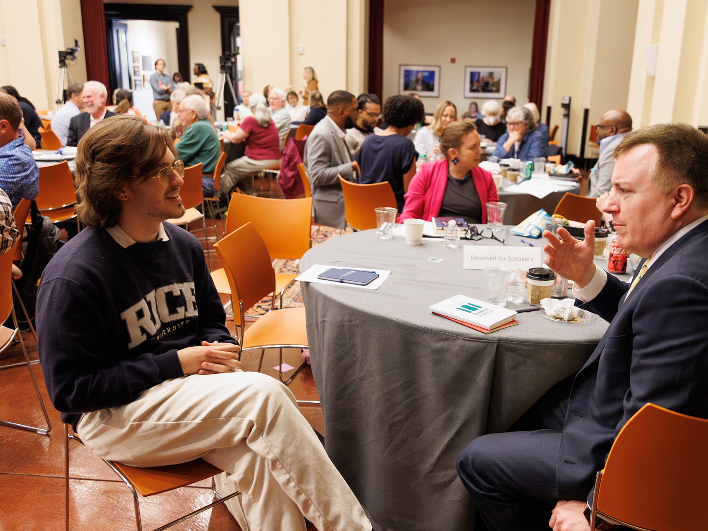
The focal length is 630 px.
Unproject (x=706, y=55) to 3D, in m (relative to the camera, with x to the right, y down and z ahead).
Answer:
(3.35, -2.00, 5.76)

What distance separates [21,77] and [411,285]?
13.0 metres

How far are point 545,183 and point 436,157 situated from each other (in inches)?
40.3

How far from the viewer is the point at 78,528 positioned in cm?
227

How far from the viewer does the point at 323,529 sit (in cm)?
171

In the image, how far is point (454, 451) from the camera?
190 cm

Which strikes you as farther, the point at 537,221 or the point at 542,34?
the point at 542,34

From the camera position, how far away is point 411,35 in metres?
14.7

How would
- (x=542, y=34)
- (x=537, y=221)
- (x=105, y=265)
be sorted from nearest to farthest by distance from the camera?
(x=105, y=265), (x=537, y=221), (x=542, y=34)

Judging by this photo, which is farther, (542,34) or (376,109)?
(542,34)

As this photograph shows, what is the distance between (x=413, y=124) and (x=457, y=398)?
3.48m

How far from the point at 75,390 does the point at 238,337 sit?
1081mm

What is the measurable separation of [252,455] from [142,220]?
2.34 ft

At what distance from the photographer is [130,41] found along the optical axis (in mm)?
17052

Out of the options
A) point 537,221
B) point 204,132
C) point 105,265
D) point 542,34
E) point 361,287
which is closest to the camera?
point 105,265

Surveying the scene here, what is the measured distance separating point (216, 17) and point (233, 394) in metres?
15.7

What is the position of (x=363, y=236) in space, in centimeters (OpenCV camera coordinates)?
(5, -14, 297)

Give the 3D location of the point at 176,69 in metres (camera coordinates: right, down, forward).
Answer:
(-4.73, -5.25, 17.38)

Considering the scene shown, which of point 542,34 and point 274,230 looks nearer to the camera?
point 274,230

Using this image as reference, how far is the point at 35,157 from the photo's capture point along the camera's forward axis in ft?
17.2

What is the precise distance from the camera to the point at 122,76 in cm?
1672

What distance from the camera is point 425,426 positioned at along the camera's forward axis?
76.4 inches

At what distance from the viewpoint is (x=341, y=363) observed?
6.83 feet
